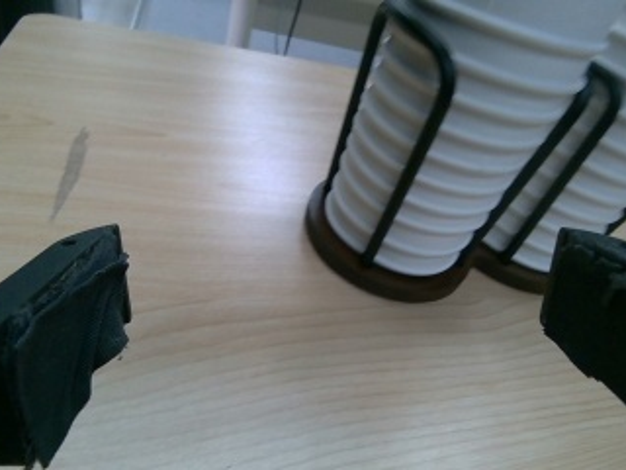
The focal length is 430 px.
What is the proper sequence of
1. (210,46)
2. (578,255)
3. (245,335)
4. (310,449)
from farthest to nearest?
(210,46), (245,335), (310,449), (578,255)

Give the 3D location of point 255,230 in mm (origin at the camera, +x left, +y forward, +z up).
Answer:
(35, 251, 3)

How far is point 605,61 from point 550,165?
5.5cm

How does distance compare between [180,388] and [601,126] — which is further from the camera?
[601,126]

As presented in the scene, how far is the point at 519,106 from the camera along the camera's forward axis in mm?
175

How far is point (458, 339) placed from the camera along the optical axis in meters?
0.23

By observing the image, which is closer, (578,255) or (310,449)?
(578,255)

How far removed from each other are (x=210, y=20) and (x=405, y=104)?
8.697 feet

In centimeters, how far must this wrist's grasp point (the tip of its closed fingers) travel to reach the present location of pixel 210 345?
9.7

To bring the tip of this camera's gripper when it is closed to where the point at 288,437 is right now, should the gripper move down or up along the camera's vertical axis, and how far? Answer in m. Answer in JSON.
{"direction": "down", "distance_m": 0.072}

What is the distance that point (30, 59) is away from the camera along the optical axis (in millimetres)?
324

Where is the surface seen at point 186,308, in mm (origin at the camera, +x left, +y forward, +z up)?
(60, 197, -35)

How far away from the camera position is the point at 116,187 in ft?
0.80

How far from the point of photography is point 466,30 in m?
0.16

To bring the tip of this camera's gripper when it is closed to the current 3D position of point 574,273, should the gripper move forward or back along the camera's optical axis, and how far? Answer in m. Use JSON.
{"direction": "back", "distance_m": 0.028}

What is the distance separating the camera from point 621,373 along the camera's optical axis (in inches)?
3.08

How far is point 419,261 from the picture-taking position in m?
0.23

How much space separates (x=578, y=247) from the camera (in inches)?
3.33

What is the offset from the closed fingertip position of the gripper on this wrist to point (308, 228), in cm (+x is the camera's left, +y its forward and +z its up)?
(0.7, 14.6, 1.2)

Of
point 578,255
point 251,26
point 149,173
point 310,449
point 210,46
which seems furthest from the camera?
point 251,26

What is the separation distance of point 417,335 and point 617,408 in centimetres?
11.0

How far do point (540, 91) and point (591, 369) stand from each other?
4.92 inches

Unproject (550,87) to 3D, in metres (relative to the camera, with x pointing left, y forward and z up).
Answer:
(-0.094, 0.172, 0.058)

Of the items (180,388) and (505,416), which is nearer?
(180,388)

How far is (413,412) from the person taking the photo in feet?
0.63

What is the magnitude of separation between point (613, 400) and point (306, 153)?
24.5 centimetres

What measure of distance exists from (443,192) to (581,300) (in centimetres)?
12.3
